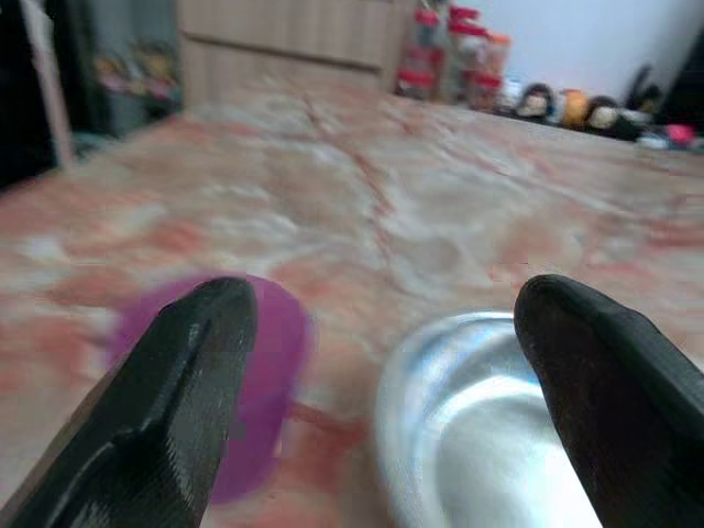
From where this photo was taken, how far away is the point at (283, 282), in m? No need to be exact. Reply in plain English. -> The point at (283, 282) appears at a camera distance of 0.33 m.
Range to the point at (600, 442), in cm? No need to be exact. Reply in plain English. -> The point at (600, 442) appears at a camera distance of 7 cm.
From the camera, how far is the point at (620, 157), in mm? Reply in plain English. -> The point at (620, 157) appears at a camera distance of 772 mm.
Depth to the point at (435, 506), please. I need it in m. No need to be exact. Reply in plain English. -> From the viewpoint of this photo, the point at (435, 506) is 0.20 m away.
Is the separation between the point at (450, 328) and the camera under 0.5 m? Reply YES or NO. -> YES
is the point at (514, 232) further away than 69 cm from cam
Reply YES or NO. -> NO
